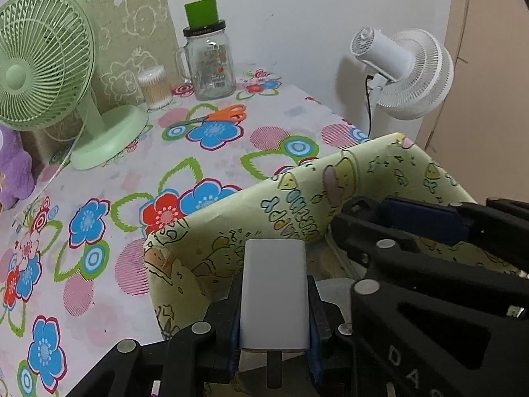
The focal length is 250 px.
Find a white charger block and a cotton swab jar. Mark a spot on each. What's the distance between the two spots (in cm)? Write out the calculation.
White charger block: at (275, 287), depth: about 9.1 cm
Cotton swab jar: at (152, 80), depth: about 36.2 cm
Difference across the image: about 35.0 cm
Depth difference = 36.2 - 9.1 = 27.1 cm
Straight-line distance = sqrt(difference across the image^2 + depth difference^2) = sqrt(35.0^2 + 27.1^2) = 44.3 cm
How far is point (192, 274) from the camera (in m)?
0.15
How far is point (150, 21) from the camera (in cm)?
32.6
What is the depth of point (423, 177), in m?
0.15
